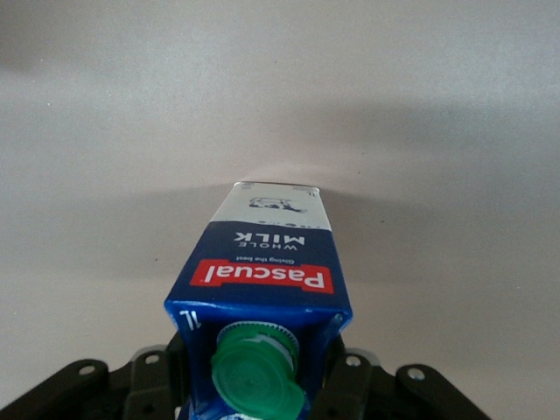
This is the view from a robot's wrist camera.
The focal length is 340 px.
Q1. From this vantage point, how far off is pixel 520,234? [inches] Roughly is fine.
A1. 12 inches.

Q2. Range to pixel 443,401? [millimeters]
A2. 94 millimeters.

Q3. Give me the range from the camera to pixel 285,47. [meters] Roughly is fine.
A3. 0.27 meters.

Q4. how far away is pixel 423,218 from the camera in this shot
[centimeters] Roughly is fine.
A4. 31 centimeters.

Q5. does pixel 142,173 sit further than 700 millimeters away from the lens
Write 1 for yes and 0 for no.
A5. 0

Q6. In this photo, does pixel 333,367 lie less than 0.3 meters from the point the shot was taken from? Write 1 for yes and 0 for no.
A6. 1

